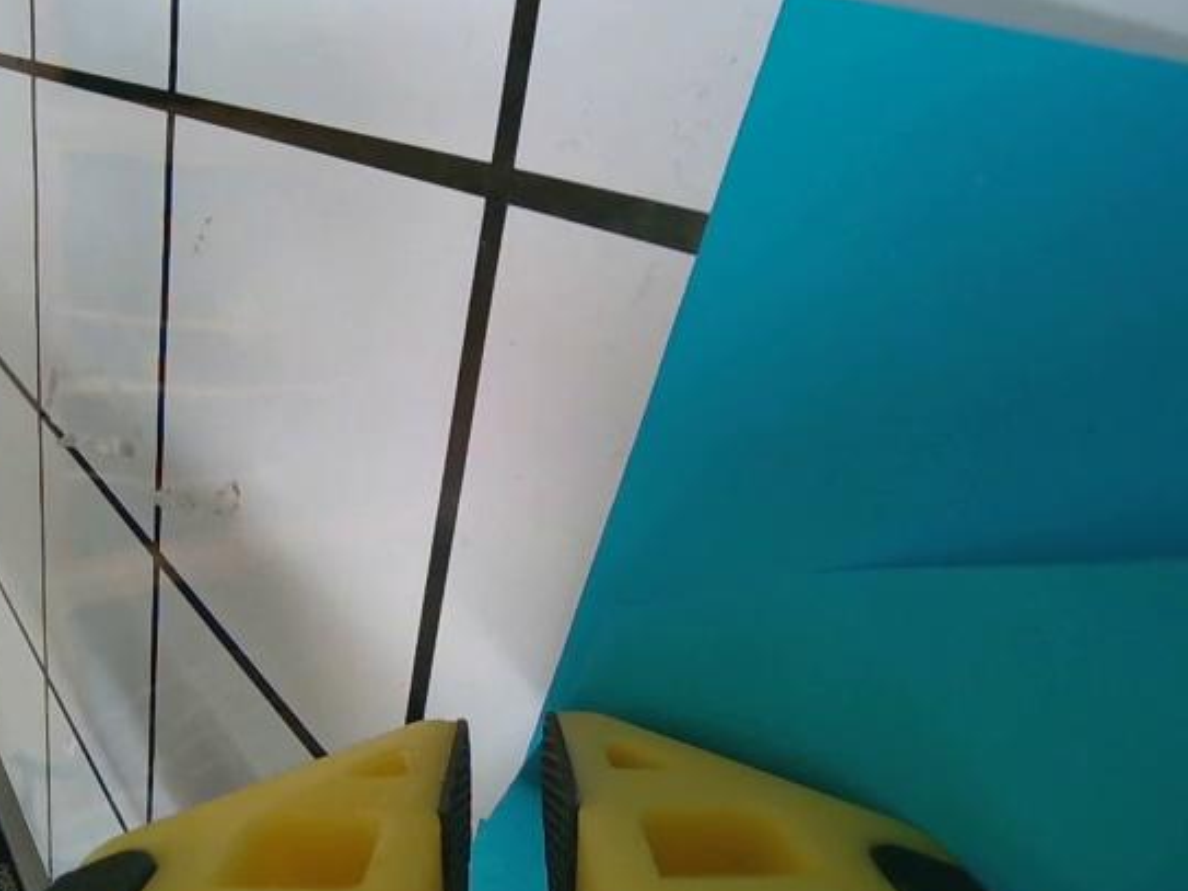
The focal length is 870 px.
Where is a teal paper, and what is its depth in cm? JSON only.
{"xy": [889, 576], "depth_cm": 6.5}
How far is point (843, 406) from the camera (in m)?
0.07
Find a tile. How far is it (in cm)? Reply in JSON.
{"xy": [320, 270], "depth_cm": 13.2}
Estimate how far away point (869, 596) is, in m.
0.07
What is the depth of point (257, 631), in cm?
16.4
